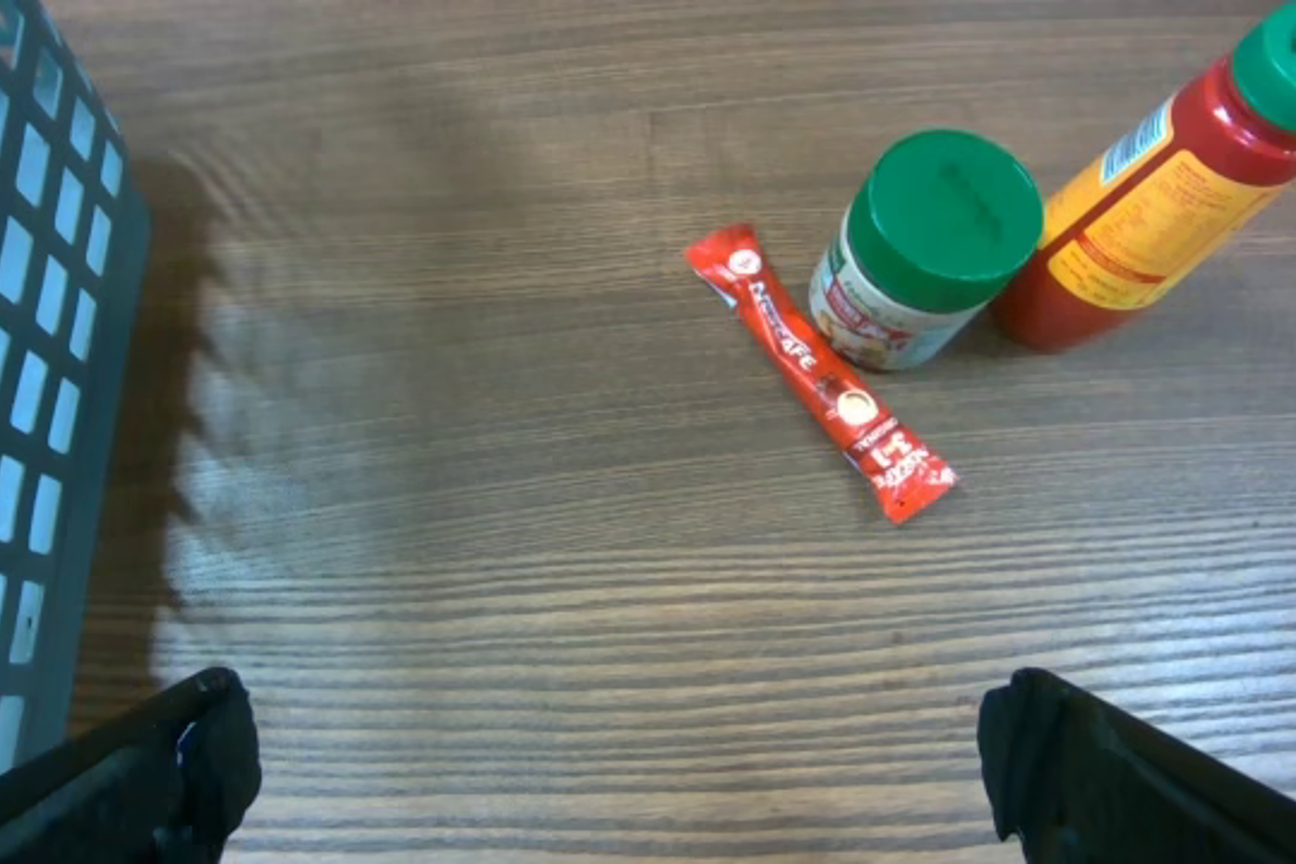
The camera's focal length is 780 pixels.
From the lens, the bottle at pixel <1148, 212> is about 28 centimetres away.
In reality, the green cap at pixel <946, 217> is 7 centimetres wide.
